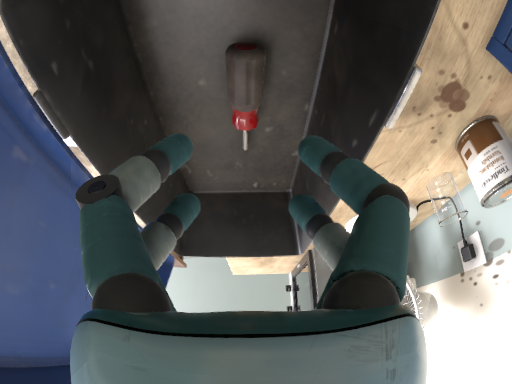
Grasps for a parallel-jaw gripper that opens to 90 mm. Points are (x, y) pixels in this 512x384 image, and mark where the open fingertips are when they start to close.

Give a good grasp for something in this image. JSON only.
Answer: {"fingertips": [[217, 83], [272, 82]]}

